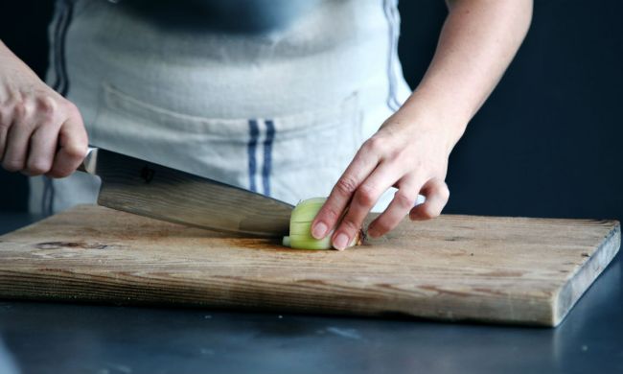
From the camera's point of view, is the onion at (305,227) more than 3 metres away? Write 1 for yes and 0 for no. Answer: 0
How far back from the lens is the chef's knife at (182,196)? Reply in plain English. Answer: Looks like 1.46 metres.
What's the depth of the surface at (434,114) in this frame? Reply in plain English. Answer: Depth: 1.47 metres.
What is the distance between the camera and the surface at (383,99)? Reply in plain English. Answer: Roughly 1.72 metres.
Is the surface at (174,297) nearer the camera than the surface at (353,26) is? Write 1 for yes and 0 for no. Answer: 1
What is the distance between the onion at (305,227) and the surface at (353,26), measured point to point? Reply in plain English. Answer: Estimated: 0.33 metres.
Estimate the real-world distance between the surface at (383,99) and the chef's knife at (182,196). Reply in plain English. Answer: Best guess: 0.35 metres.
